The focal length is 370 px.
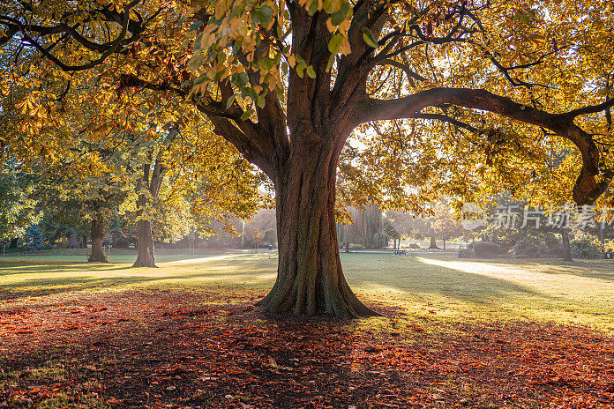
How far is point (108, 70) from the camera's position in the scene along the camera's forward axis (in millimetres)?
7035

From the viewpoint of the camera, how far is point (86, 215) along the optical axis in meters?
26.9

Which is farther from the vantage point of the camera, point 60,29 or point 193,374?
point 60,29

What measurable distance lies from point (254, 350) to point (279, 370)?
82 cm

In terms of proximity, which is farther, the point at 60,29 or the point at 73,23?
the point at 73,23

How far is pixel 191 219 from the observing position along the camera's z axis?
84.1 feet

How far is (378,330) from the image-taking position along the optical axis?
662cm

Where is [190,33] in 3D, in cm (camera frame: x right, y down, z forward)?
(-85, -125, 274)

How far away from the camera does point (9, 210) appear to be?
16957mm

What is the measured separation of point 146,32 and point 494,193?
10481 millimetres

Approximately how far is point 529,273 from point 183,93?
82.5 ft

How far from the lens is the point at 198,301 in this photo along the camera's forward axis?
984 centimetres

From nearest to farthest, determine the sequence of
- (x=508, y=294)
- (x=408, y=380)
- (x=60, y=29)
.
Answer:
(x=408, y=380) → (x=60, y=29) → (x=508, y=294)

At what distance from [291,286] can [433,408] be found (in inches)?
173

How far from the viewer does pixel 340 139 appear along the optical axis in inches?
312

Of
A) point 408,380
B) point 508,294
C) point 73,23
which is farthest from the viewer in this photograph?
point 508,294

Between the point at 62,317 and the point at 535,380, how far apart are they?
8.29 metres

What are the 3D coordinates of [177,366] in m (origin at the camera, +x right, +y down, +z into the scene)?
(-1.57, 1.97, 4.40)

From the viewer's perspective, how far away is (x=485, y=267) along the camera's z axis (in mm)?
29586

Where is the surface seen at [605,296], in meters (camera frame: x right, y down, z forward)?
(10.79, 3.34, 13.32)

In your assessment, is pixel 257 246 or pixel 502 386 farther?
pixel 257 246

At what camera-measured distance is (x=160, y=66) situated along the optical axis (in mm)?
6705

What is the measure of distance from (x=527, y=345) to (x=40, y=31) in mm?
9870
